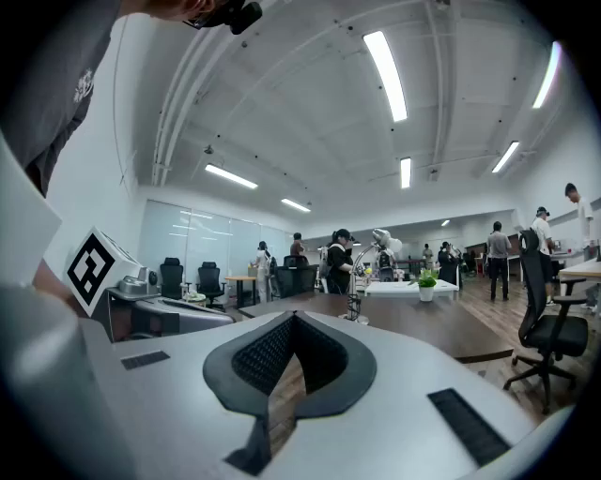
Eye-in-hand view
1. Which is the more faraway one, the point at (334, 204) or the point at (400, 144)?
The point at (334, 204).
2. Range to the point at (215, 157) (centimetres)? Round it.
283 cm.
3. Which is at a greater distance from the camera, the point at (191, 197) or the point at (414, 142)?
The point at (191, 197).
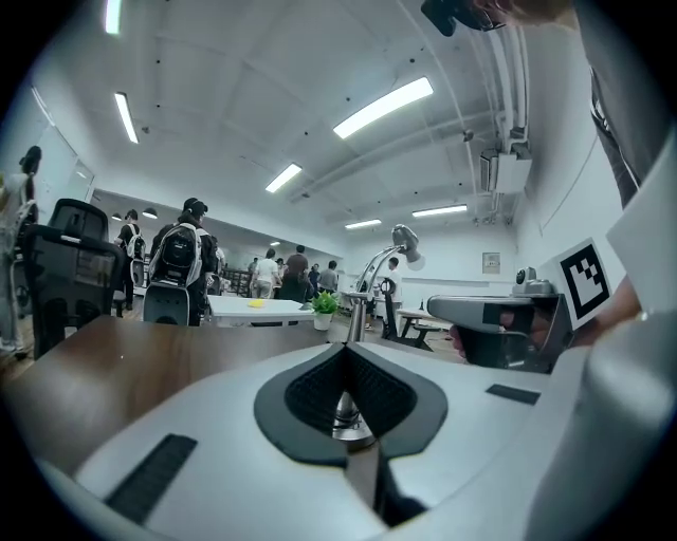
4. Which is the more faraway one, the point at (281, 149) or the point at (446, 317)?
The point at (281, 149).
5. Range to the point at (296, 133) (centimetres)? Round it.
237 cm.
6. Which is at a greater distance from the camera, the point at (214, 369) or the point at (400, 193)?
The point at (400, 193).
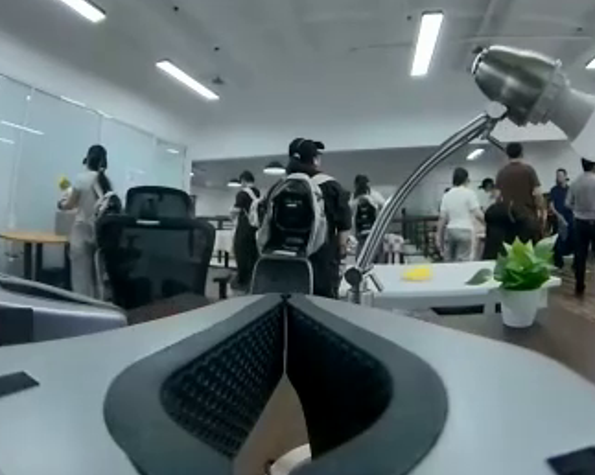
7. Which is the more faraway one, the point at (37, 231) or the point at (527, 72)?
The point at (37, 231).
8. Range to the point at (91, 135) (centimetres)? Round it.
299 cm.
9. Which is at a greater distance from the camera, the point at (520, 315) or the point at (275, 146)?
The point at (275, 146).
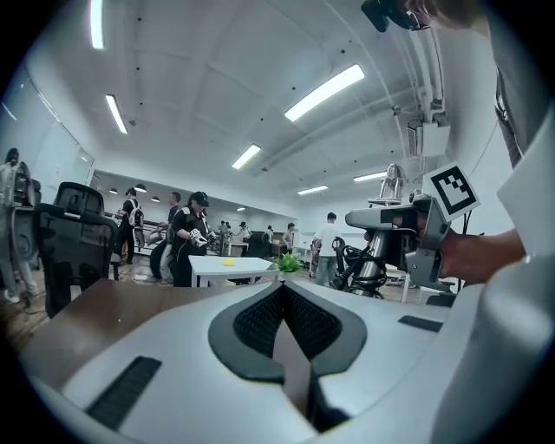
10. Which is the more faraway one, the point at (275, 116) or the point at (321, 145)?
The point at (321, 145).
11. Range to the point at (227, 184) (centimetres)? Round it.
421 cm.
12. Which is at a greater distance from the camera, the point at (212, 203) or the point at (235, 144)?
The point at (212, 203).
